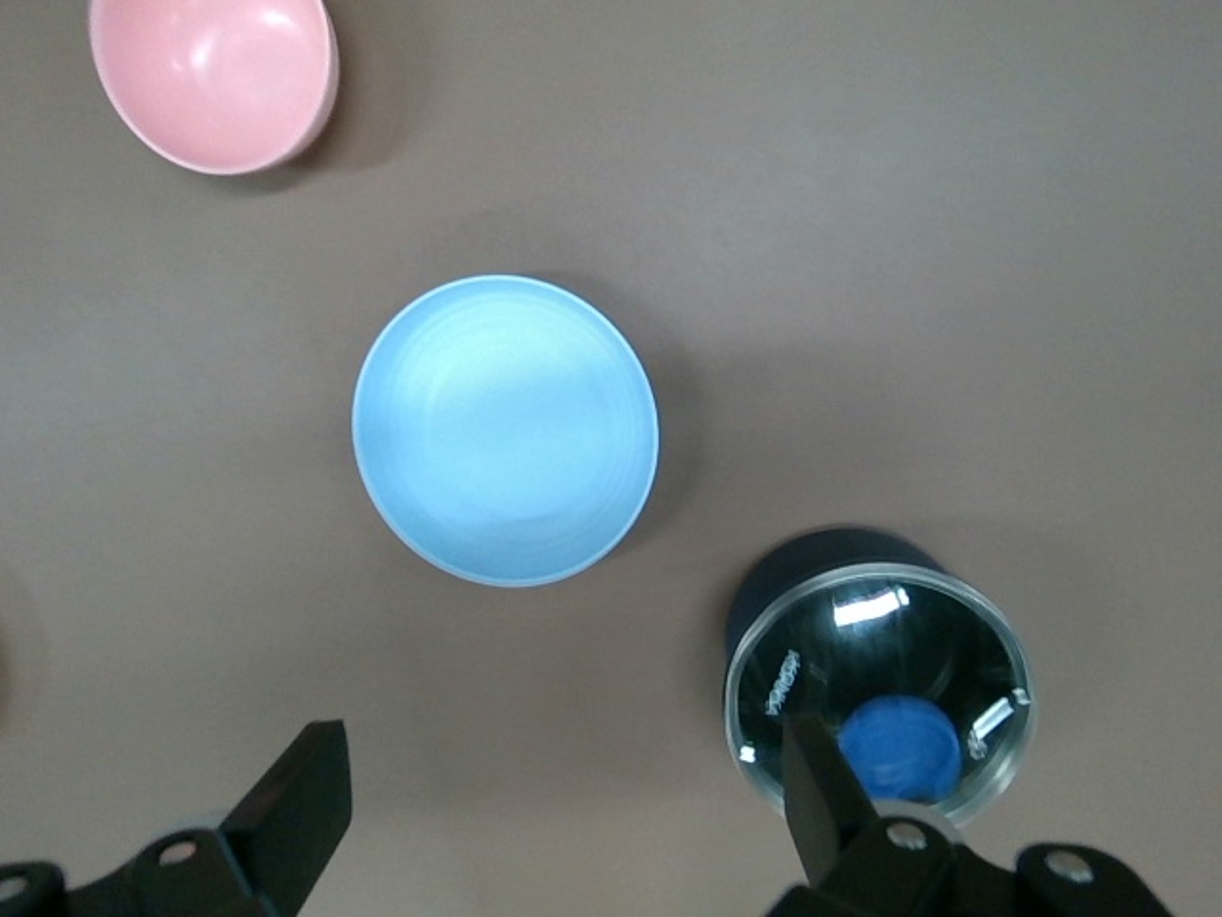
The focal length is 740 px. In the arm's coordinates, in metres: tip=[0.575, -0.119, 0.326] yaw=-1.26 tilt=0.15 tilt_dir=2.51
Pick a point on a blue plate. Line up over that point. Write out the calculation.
Blue plate: pixel (506, 411)
Where the gripper would land: (651, 459)
Offset right in the picture ≈ -0.097 m
Offset up in the picture ≈ 0.026 m
Picture right, in the arm's axes = (cos(yaw), sin(yaw)) = (cos(-1.26), sin(-1.26)) = (0.306, -0.952)
Picture up, in the arm's axes = (-sin(yaw), cos(yaw)) = (0.952, 0.306)
Move = offset right * picture right + offset up * picture up = -0.097 * (0.306, -0.952) + 0.026 * (0.952, 0.306) = (-0.005, 0.100) m
New position = tip + move = (0.575, -0.119) + (-0.005, 0.100) = (0.570, -0.019) m
Distance to move = sqrt((-0.005)^2 + 0.100^2) = 0.100 m
Lined up before moving (within 0.02 m)? 0.100 >= 0.02, so no
